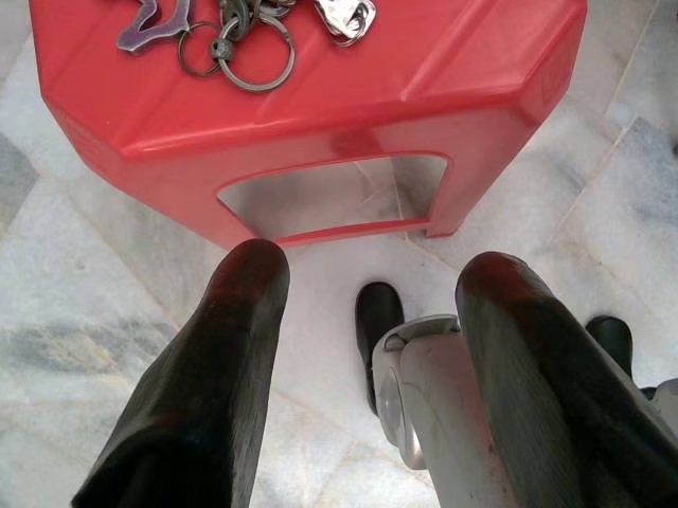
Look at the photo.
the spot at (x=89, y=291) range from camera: 65.9 cm.
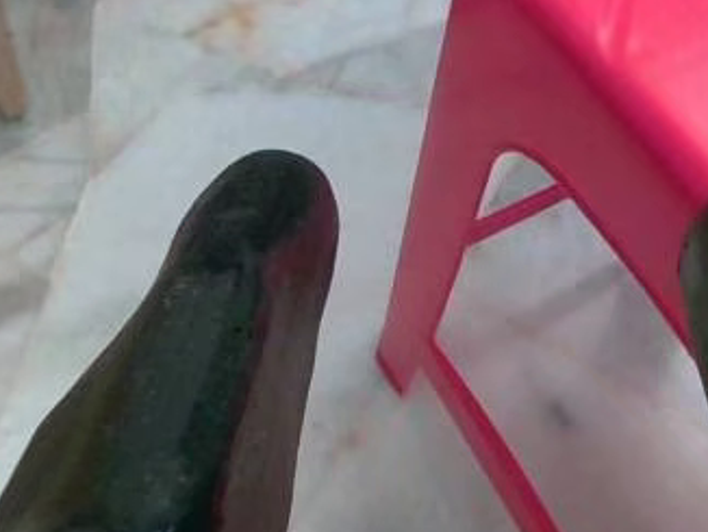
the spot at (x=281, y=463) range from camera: 8.0 cm.
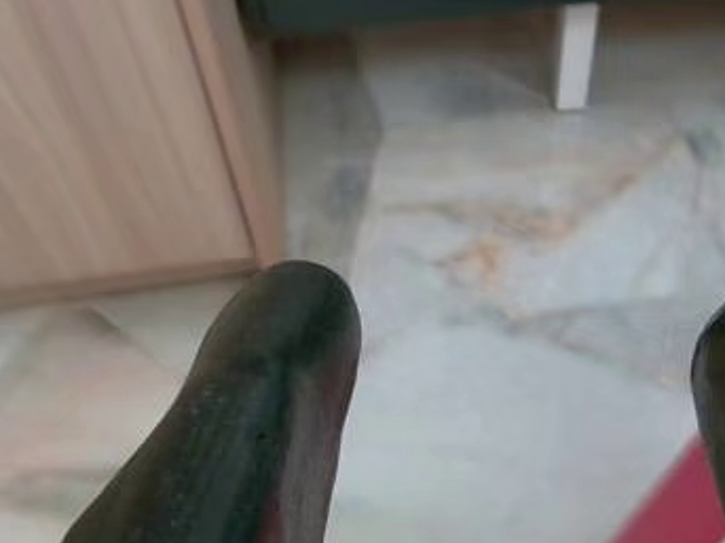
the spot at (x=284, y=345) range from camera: 8.1 cm.
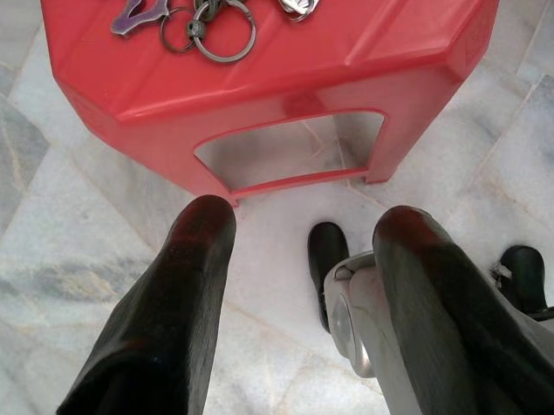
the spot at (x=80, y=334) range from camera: 68.1 cm.
